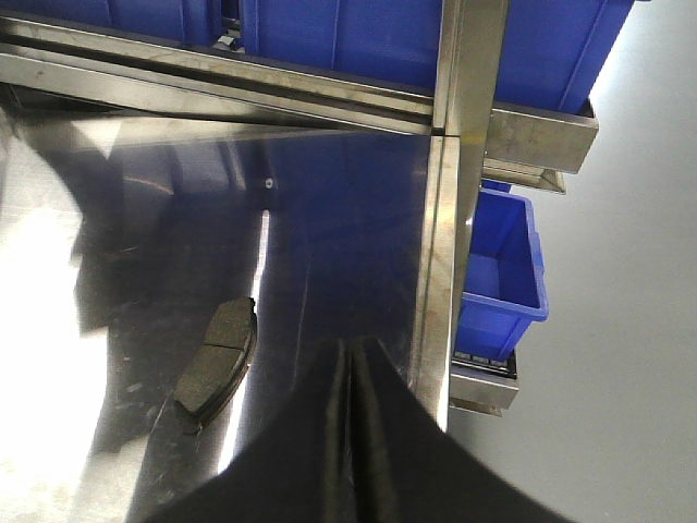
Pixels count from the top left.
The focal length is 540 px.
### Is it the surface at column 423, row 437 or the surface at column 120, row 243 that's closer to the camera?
The surface at column 423, row 437

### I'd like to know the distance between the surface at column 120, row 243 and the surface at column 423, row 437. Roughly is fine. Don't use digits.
Forty-seven centimetres

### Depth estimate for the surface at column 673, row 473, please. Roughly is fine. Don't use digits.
One hundred fifteen centimetres

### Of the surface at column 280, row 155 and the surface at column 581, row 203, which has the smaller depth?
The surface at column 280, row 155

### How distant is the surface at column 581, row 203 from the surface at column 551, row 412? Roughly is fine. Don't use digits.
Eighty-seven centimetres

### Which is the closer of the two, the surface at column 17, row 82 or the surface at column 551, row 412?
The surface at column 17, row 82

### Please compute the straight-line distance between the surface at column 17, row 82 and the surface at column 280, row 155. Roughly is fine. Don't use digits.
Thirty-seven centimetres

